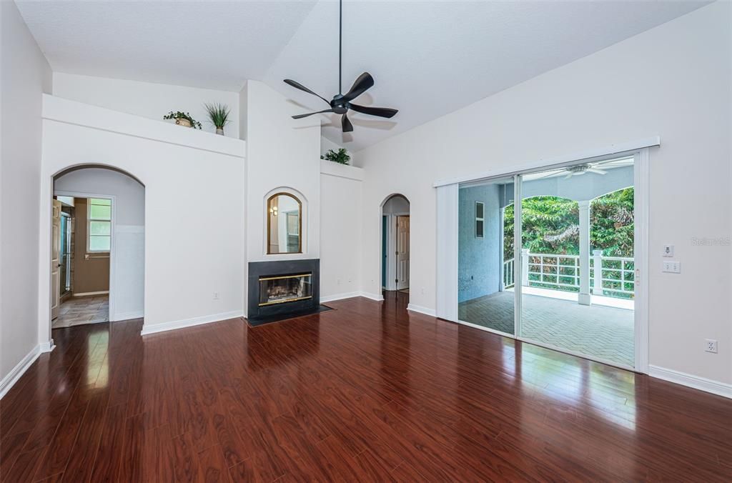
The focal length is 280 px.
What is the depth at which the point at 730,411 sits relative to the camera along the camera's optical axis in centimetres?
224

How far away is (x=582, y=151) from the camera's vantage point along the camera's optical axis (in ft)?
10.6

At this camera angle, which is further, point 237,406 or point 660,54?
point 660,54

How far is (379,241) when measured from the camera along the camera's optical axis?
20.2ft

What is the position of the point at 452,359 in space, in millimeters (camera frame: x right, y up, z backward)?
(1013, -1371, -3227)

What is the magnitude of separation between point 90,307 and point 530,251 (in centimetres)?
774

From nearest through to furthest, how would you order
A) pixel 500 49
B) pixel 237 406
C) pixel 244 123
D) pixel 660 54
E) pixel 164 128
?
pixel 237 406 < pixel 660 54 < pixel 500 49 < pixel 164 128 < pixel 244 123

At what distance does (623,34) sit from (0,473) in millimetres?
6123

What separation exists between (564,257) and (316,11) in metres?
4.39

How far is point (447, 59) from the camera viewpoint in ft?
12.1

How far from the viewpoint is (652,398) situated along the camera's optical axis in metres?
2.43

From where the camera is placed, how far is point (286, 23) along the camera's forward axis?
3.61 metres

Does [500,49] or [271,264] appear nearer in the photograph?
[500,49]

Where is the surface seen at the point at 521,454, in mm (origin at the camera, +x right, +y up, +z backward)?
(1012, -1384, -1801)

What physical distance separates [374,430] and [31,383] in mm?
3318

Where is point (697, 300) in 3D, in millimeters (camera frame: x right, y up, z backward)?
(3118, -555, -2604)

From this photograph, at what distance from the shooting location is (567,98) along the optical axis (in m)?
3.38

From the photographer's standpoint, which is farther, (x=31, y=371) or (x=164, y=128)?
(x=164, y=128)

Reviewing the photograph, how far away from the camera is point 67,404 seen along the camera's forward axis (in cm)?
233

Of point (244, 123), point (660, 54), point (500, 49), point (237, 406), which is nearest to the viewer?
point (237, 406)

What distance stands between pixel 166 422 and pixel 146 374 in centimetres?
105

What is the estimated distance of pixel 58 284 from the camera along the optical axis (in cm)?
421

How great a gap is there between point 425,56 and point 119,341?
5608mm
